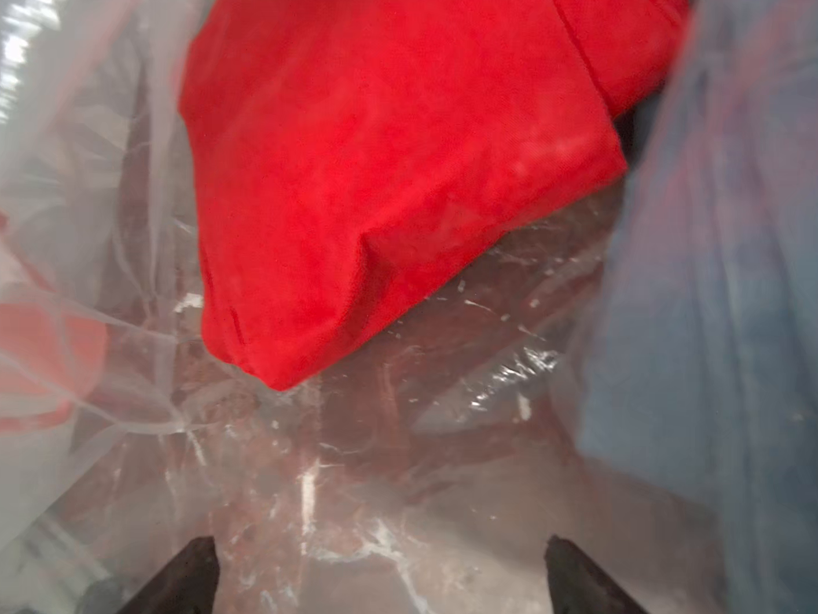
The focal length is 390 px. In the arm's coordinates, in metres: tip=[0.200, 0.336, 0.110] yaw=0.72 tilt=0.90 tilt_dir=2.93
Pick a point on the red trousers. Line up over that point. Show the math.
Red trousers: pixel (374, 164)
Spot straight below the gripper: (512, 499)
Gap right in the image ≈ -0.030 m
Gap up in the image ≈ 0.131 m
Image right, in the arm's axes = (cos(yaw), sin(yaw)) = (cos(0.72), sin(0.72)) = (0.752, 0.659)
Image up, in the arm's axes = (-sin(yaw), cos(yaw)) = (-0.659, 0.752)
Move = gap right × image right + gap up × image up = -0.030 × (0.752, 0.659) + 0.131 × (-0.659, 0.752) = (-0.109, 0.079) m
Goal = tip + move = (0.200, 0.336) + (-0.109, 0.079) = (0.091, 0.415) m
Length of the move = √((-0.109)² + 0.079²) = 0.135 m
Already lined up (within 0.02 m)? 0.135 ≥ 0.02, so no
